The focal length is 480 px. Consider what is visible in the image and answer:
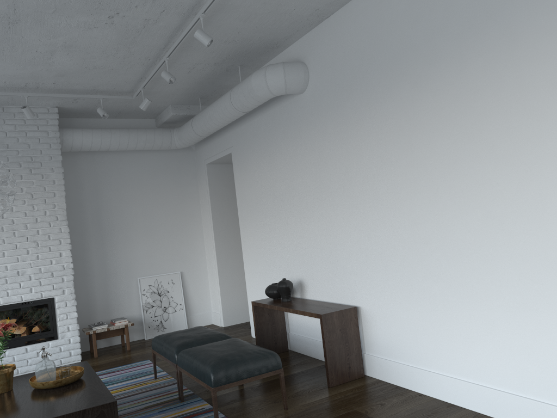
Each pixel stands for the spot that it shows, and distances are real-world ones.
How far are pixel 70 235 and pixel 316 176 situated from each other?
380cm

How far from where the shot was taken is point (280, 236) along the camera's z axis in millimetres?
5452

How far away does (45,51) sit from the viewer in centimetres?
440

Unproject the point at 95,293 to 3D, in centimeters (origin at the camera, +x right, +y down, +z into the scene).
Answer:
(-255, 118, 671)

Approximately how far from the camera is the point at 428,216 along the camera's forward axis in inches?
139

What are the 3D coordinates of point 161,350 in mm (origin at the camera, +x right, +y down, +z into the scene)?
(-1098, 1334, 4541)

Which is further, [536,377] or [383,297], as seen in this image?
[383,297]

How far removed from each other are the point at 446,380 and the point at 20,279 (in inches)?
192

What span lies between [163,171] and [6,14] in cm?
380

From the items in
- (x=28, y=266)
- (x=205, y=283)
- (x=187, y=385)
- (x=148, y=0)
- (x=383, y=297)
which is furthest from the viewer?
(x=205, y=283)

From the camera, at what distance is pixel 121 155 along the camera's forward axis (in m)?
7.04

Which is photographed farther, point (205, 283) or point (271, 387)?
point (205, 283)

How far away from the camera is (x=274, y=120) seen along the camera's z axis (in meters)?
5.34

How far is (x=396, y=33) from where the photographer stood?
365 centimetres

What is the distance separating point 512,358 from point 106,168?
18.8 ft

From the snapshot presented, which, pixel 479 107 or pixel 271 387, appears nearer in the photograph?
pixel 479 107

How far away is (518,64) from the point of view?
2828mm

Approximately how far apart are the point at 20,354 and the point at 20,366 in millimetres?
130

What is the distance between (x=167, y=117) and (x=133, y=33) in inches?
103

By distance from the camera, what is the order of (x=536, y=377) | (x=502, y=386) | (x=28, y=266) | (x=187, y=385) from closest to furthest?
(x=536, y=377), (x=502, y=386), (x=187, y=385), (x=28, y=266)

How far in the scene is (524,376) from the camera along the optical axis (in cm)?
296

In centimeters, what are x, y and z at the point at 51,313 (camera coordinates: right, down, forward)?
(-277, 127, 589)

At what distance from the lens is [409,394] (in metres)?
3.73
